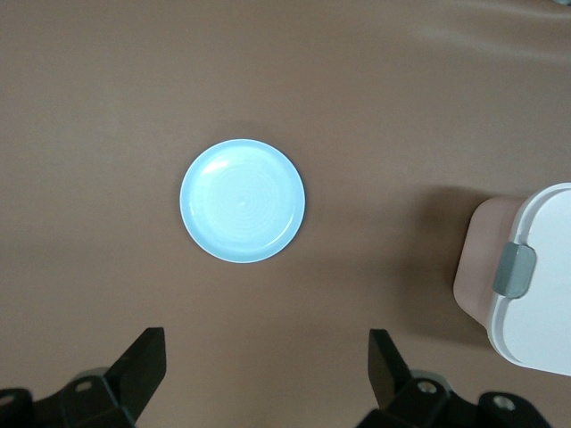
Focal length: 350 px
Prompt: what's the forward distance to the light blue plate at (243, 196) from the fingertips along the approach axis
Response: about 37.3 cm

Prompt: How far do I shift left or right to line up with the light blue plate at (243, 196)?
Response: 6.0 cm to the left

